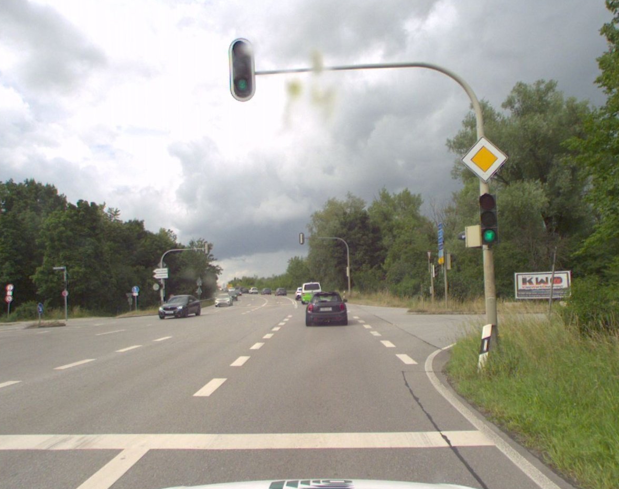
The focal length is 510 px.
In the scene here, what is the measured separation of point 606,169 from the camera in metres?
12.3

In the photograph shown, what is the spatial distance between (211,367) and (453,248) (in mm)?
35327

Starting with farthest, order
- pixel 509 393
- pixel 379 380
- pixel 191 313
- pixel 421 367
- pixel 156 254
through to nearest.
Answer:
1. pixel 156 254
2. pixel 191 313
3. pixel 421 367
4. pixel 379 380
5. pixel 509 393

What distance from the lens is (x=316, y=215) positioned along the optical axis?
7395 centimetres

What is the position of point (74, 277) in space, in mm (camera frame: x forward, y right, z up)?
(45086, -21043, -3008)

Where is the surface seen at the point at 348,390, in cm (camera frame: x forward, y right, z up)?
(761, 60, -221)

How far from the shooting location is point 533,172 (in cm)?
4228

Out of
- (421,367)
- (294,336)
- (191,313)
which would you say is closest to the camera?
(421,367)

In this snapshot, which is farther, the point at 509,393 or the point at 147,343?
the point at 147,343

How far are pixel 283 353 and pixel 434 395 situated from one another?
224 inches

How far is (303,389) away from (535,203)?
34909 mm

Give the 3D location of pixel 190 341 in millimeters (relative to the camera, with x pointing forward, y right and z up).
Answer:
(15595, -3717, -3027)

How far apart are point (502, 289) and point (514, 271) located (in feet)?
8.07

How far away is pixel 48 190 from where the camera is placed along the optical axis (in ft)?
198

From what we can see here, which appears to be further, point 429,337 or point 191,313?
point 191,313

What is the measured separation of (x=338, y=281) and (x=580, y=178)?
182ft

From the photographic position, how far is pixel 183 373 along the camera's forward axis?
937cm

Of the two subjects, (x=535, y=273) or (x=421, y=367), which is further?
(x=535, y=273)

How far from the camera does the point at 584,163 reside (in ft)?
45.0

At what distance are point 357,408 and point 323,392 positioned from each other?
110cm

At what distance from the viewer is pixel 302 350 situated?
1257 cm

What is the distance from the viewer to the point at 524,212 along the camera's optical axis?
38.3 metres

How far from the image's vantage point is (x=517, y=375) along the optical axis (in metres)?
7.09
